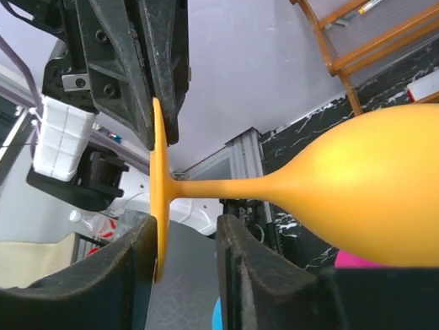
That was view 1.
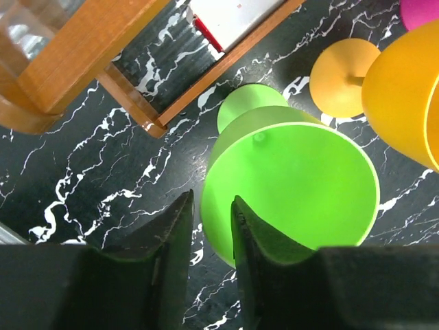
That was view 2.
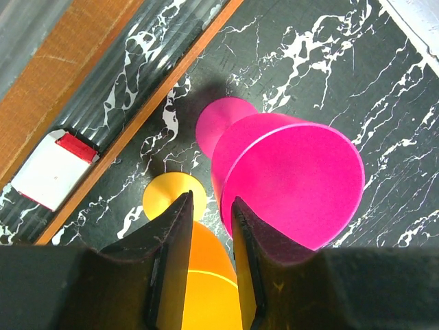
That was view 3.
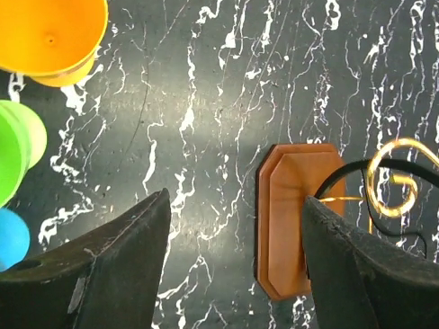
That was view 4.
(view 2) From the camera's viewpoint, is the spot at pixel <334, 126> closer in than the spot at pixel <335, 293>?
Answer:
No.
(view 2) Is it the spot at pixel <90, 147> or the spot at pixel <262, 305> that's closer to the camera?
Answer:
The spot at pixel <262, 305>.
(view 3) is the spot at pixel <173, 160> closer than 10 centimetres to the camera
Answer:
No.
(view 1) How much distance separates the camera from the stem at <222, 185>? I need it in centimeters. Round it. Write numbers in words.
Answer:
Fourteen centimetres.
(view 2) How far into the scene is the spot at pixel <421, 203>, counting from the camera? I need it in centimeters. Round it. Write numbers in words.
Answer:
Thirty-one centimetres.
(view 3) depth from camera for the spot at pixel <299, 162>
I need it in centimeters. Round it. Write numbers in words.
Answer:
Nineteen centimetres.
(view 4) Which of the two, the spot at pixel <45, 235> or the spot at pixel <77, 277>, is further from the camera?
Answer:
The spot at pixel <45, 235>.
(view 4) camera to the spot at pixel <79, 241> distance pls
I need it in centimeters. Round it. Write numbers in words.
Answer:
Ten centimetres.
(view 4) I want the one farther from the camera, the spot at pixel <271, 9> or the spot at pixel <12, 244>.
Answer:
The spot at pixel <271, 9>.
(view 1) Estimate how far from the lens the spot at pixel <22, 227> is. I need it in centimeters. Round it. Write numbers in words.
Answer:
Two hundred sixteen centimetres.
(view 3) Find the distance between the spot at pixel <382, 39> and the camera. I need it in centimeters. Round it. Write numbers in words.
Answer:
Twenty-nine centimetres.
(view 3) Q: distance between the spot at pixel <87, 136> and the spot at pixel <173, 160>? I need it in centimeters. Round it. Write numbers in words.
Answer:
Nine centimetres.
